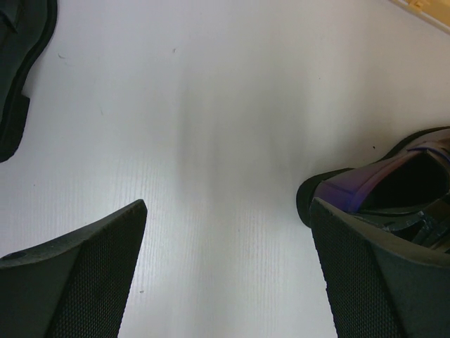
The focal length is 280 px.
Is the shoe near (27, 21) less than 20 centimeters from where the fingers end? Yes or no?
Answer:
no
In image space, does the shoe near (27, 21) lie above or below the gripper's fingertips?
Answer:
above
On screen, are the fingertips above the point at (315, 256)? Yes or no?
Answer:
yes
